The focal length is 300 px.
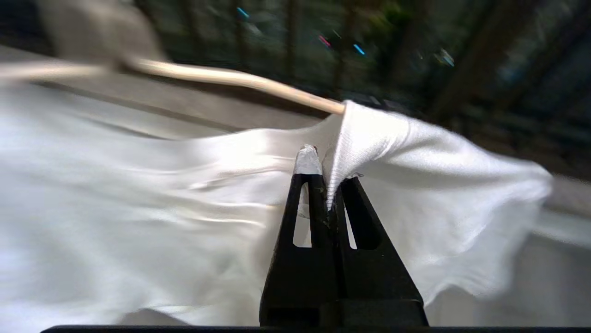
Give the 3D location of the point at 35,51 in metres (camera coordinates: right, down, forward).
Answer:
(-0.832, -0.369, 0.947)

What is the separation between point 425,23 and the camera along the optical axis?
61.5cm

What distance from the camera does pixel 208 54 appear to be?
2.671 ft

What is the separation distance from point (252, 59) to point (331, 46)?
215 millimetres

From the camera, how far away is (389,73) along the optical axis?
28.58 inches

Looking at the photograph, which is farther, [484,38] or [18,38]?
[18,38]

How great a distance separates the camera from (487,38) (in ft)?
1.896

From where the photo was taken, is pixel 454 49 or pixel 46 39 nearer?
pixel 454 49

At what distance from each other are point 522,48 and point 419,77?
0.670 feet

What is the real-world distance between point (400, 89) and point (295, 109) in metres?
0.284

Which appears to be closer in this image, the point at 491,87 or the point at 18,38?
the point at 491,87

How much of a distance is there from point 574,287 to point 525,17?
2.479 feet

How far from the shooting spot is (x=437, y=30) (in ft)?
2.042

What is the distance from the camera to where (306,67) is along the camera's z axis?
0.777 meters

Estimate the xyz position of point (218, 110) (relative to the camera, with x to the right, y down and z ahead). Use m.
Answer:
(-0.219, -0.159, 0.838)

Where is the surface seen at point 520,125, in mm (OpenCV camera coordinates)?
(555, -103, 729)

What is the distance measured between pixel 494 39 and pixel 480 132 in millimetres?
258

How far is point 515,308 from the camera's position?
0.794m

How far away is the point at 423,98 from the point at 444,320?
58.8cm

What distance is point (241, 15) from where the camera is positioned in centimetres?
69.6

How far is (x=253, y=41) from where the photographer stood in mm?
747
